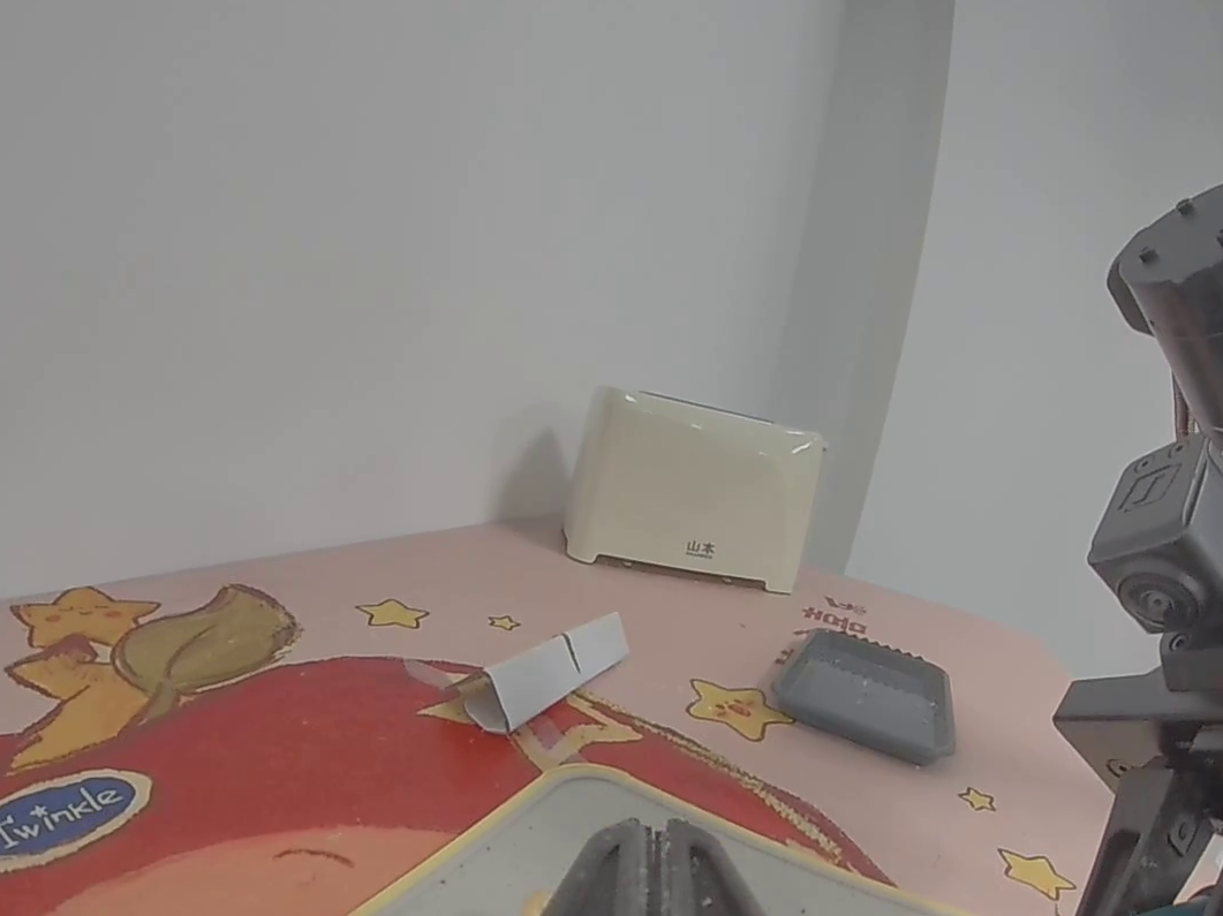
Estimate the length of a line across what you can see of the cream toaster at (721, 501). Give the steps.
Actual size: about 22.9 cm
Edge pixels: (574, 468), (811, 522)
Size in the image = sqrt((811 - 574)^2 + (522 - 468)^2) = 243 px
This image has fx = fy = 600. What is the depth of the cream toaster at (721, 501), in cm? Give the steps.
Distance from the camera = focal length * actual size / size in the image = 600 * 22.9 / 243 = 56.5 cm
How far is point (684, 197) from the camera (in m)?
0.773
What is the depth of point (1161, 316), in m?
0.122
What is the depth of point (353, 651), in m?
0.280
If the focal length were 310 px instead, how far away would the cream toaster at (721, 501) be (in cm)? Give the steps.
Distance from the camera = focal length * actual size / size in the image = 310 * 22.9 / 243 = 29.2 cm
